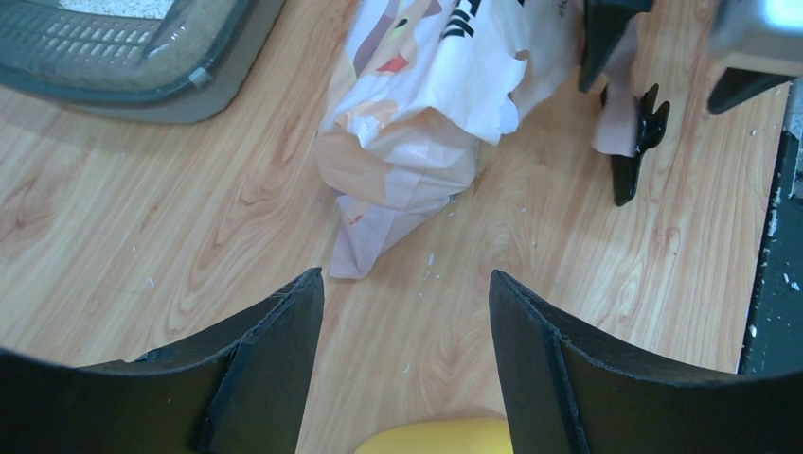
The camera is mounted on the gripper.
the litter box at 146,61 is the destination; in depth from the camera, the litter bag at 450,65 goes farther
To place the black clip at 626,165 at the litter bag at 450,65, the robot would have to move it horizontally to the left in the image.
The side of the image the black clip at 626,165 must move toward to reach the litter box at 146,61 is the left.
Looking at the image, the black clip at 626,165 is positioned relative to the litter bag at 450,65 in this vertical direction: down.
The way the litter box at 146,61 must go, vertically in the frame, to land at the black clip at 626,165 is down.
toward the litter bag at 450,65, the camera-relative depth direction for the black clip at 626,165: closer
